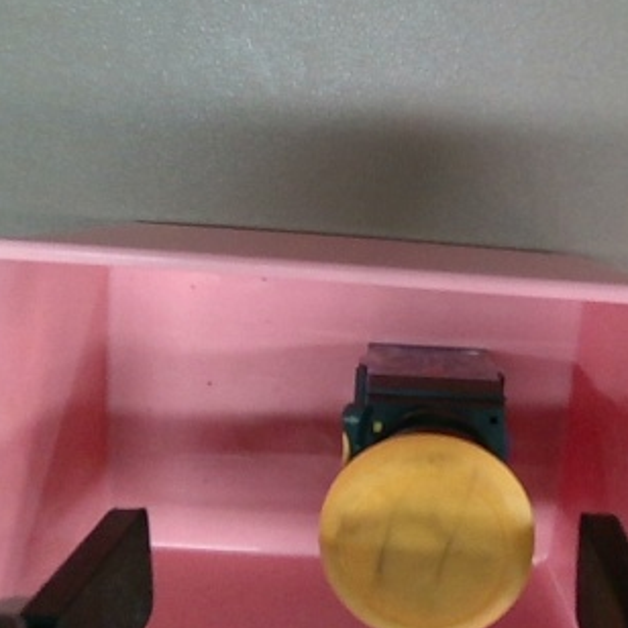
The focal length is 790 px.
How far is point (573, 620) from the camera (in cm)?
21.2
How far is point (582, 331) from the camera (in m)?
0.219
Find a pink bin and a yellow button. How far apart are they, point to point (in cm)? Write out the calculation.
Pink bin: at (162, 370), depth ≈ 21.3 cm
Yellow button: at (425, 525), depth ≈ 13.9 cm
Difference in the image plane ≈ 7.3 cm
Depth difference = 21.3 − 13.9 = 7.4 cm
Total distance = √(difference in the image plane² + depth difference²) = √(7.3² + 7.4²) = 10.4 cm
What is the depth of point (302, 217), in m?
0.209
